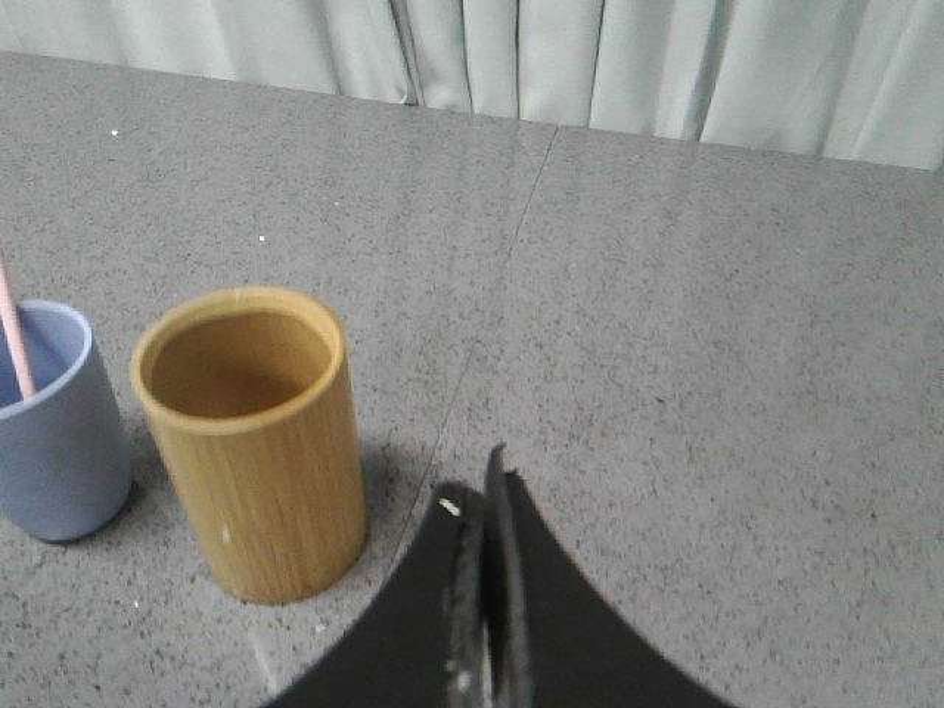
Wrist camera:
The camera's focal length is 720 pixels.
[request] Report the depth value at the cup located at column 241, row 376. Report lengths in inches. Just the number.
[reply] 13.3
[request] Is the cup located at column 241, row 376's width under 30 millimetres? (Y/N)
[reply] N
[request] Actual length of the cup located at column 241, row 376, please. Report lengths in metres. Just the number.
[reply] 0.147
